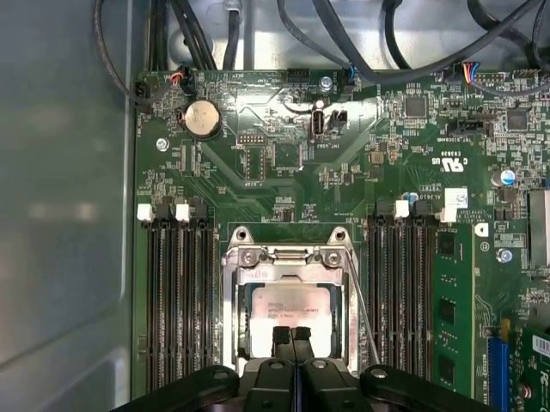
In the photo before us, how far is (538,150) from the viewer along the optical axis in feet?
0.63

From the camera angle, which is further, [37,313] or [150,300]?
[150,300]

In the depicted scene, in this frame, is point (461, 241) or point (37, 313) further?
point (461, 241)

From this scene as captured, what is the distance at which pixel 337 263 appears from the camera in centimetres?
18.6

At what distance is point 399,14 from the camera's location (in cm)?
21.0

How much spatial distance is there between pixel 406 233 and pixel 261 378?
0.398 feet

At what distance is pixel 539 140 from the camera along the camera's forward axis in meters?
0.19

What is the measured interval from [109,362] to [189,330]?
4.3 centimetres

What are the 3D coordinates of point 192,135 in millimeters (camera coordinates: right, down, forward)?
(-46, -43, 195)

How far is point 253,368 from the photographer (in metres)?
0.12

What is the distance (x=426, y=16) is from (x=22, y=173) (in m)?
0.23

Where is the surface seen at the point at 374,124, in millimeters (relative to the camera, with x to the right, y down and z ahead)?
(58, -49, 195)

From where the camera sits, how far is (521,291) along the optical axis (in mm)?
190

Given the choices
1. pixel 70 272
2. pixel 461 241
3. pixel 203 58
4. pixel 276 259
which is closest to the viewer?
pixel 70 272

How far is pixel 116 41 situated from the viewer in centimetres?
17.8

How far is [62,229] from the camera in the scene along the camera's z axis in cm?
13.6

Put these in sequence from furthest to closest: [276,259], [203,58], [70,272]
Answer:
[203,58]
[276,259]
[70,272]

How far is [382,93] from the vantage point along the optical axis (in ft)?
0.64

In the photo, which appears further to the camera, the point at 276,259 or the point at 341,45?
the point at 276,259

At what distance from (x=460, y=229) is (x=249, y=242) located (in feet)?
0.35

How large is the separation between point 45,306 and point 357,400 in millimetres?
115

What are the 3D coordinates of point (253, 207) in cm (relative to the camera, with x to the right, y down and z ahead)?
(-1.1, -0.1, 19.5)

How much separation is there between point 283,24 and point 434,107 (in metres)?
0.10
